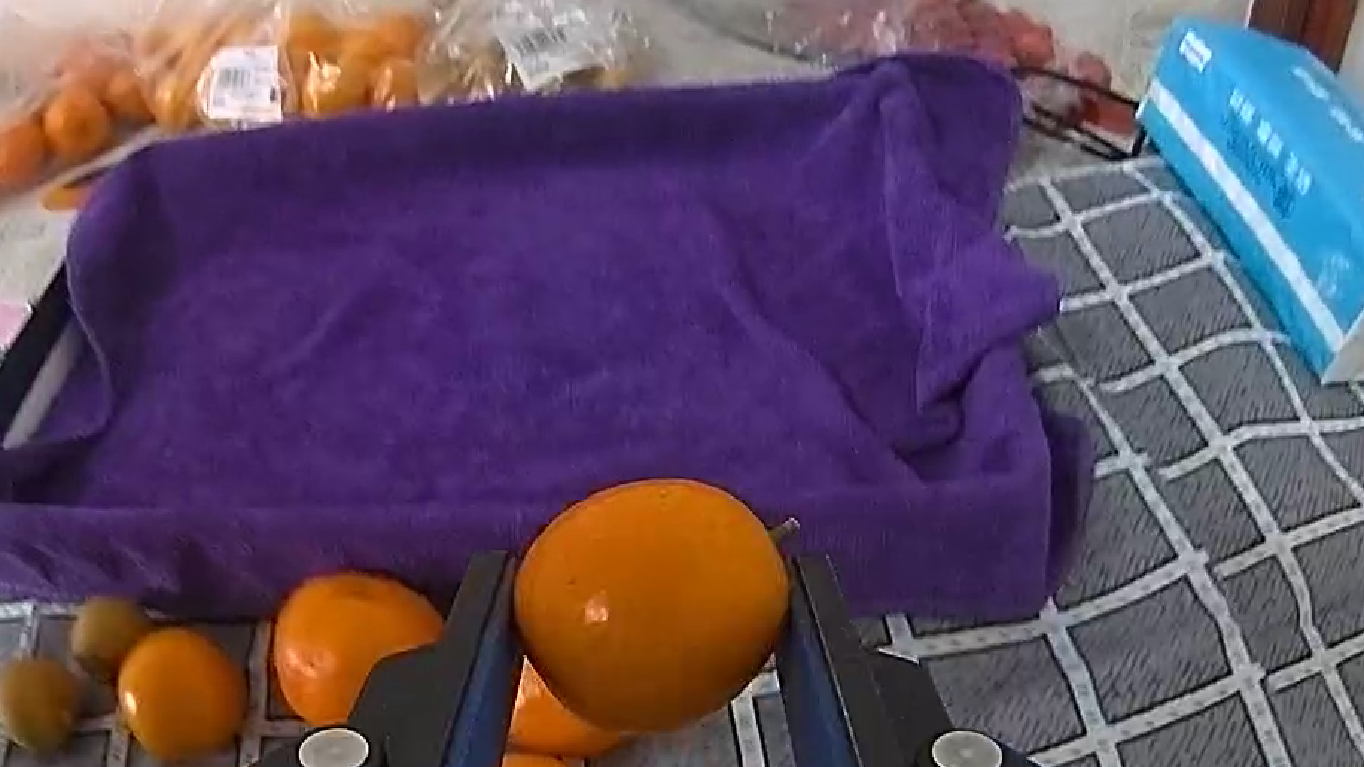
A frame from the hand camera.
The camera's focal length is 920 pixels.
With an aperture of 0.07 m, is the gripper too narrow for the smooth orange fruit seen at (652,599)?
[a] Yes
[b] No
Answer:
[b] No
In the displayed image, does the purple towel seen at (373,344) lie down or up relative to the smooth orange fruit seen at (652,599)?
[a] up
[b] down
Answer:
[a] up
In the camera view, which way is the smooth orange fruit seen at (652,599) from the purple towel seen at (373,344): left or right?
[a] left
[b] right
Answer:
[b] right
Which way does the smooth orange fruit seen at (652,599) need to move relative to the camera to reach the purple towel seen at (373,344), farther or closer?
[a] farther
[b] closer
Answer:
[a] farther
